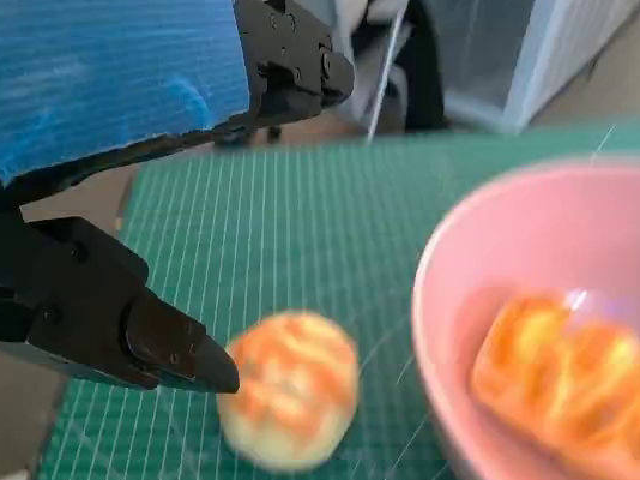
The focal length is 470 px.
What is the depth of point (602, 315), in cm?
25.6
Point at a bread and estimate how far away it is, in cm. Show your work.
Position in the image: (288, 417)
Edge pixels: (288, 312), (288, 471)
Size in pixels = 471 - 312 = 159 px
Physical size ≈ 7.6 cm
Depth = focal length · physical size / size in pixels = 470 · 7.6 / 159 = 22.5 cm
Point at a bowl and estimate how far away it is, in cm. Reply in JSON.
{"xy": [562, 225], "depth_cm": 24.0}
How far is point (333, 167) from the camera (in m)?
0.393
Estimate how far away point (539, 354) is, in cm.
20.3
